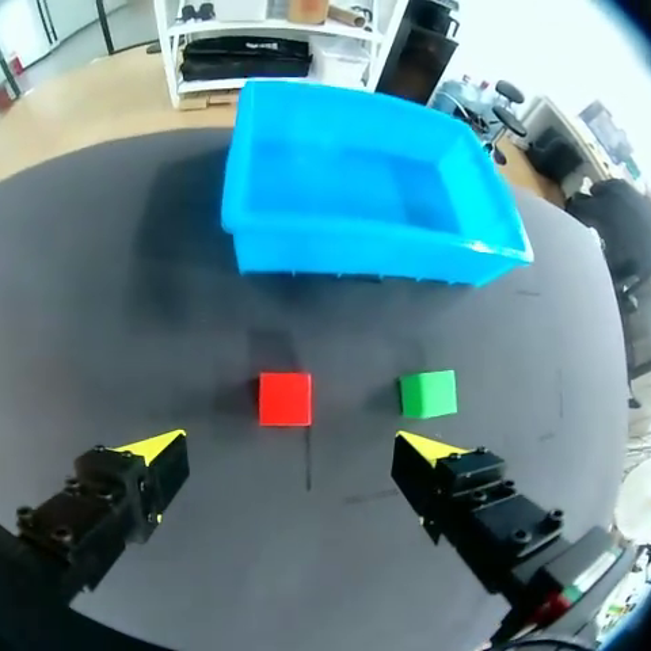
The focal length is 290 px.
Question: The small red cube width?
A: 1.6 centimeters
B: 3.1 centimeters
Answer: B: 3.1 centimeters

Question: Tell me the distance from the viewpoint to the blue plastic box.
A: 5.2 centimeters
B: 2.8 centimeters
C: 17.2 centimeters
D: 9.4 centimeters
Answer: C: 17.2 centimeters

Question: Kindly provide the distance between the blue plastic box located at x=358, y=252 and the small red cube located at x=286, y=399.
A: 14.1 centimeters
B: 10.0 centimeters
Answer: B: 10.0 centimeters

